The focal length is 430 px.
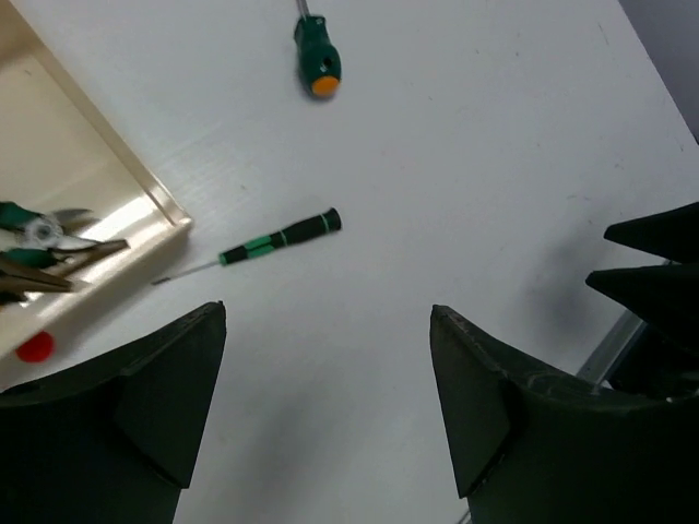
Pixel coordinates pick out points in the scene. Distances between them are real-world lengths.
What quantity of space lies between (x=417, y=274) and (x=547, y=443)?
0.321 metres

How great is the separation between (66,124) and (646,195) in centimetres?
59.0

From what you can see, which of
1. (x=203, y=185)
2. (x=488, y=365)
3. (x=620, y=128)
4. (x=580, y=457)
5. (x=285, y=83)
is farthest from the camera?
(x=620, y=128)

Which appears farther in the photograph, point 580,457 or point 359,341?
point 359,341

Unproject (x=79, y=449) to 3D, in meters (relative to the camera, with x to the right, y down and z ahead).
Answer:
(-0.043, 0.030, 0.069)

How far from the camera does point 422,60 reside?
1.321 ft

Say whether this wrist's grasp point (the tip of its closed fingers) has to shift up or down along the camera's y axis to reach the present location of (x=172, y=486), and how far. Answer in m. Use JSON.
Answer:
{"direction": "down", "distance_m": 0.038}

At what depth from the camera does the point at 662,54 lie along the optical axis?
1.810ft

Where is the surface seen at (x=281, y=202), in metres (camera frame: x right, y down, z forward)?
(-0.048, -0.051, 0.342)

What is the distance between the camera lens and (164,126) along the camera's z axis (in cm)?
31.5

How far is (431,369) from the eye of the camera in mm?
379

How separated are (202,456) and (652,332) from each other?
47.8 cm

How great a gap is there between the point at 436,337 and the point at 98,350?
0.247 metres

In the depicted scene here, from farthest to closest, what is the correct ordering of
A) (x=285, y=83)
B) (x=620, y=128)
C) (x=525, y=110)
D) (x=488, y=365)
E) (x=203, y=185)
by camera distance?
(x=620, y=128) > (x=525, y=110) > (x=285, y=83) > (x=203, y=185) > (x=488, y=365)

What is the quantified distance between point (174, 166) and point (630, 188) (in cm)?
49.5

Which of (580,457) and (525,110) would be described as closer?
(580,457)

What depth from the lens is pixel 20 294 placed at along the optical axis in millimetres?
264

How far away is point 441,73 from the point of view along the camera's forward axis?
410 millimetres

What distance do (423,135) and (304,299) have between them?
0.619ft

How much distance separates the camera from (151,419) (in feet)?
0.309

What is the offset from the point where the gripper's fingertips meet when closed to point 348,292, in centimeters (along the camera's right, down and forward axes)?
(1.2, 0.5, 20.7)

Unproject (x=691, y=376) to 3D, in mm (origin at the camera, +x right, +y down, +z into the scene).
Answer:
(385, 121, 466)

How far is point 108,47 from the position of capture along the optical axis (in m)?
0.305

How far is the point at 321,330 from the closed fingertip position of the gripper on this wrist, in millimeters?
199

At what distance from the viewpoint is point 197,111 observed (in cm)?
32.4

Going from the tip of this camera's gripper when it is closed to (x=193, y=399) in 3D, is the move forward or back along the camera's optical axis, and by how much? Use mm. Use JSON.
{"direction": "back", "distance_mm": 29}

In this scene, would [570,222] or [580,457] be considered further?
[570,222]
